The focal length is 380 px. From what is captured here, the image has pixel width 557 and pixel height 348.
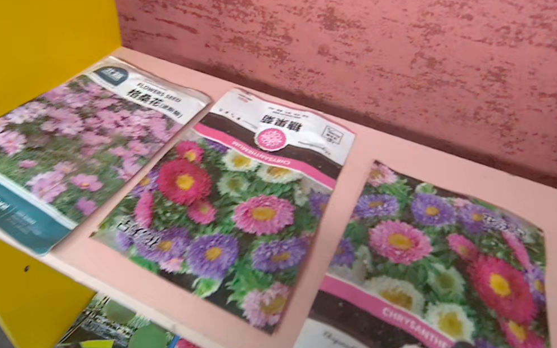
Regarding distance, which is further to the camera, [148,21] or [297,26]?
[148,21]

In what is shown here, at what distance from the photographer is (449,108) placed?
0.42m

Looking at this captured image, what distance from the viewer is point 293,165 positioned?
0.27 metres

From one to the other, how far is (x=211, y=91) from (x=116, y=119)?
0.09 meters

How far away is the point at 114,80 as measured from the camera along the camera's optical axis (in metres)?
0.30

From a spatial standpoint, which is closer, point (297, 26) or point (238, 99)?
point (238, 99)

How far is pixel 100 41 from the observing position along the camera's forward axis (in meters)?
0.33

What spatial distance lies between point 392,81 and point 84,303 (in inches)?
17.08

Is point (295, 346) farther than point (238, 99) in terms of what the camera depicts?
No

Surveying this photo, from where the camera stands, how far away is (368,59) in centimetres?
42.1

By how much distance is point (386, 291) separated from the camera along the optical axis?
20.8cm

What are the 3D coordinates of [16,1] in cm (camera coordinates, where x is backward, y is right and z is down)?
(-24.3, -18.1, -11.1)

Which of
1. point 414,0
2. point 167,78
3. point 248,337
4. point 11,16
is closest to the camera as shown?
point 248,337

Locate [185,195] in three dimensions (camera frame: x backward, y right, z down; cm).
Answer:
(-23.6, -5.9, 1.2)

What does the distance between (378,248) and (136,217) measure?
0.14 metres

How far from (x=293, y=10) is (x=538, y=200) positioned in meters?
0.28

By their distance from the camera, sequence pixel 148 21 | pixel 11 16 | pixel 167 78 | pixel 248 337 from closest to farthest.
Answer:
1. pixel 248 337
2. pixel 11 16
3. pixel 167 78
4. pixel 148 21

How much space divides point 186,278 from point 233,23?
1.100 feet

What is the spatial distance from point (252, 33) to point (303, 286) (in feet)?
1.07

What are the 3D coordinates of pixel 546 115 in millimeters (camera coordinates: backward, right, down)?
(-396, 269, -56)

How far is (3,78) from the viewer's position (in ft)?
0.83

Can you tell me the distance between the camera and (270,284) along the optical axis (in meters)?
0.20

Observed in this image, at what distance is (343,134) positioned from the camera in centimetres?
30.1
